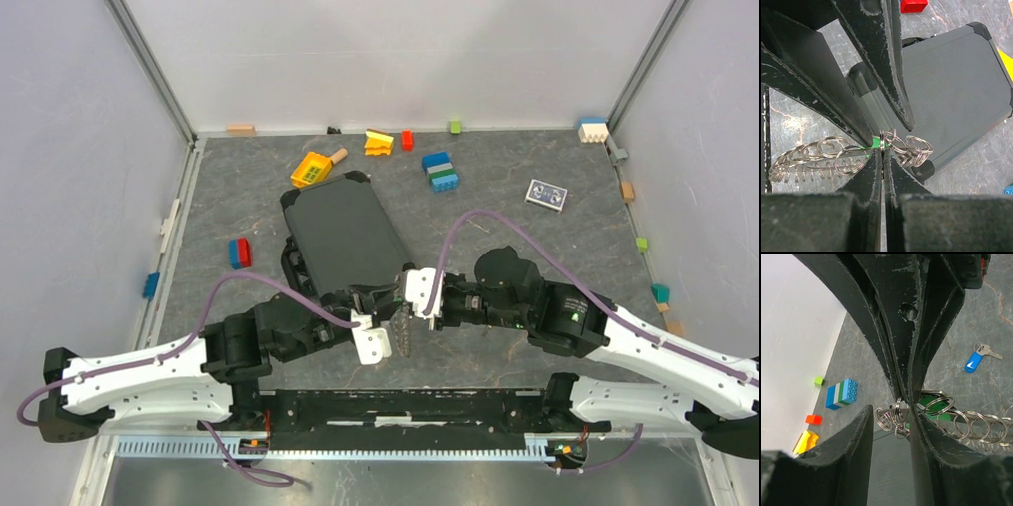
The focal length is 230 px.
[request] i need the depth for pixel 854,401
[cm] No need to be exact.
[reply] 64
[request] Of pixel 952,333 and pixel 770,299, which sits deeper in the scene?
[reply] pixel 770,299
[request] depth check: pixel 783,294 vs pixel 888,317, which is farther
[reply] pixel 783,294
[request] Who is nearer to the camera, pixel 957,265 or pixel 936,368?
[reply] pixel 957,265
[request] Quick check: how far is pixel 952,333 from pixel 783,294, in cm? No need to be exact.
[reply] 58
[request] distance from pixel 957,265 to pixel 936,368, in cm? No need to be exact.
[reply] 40
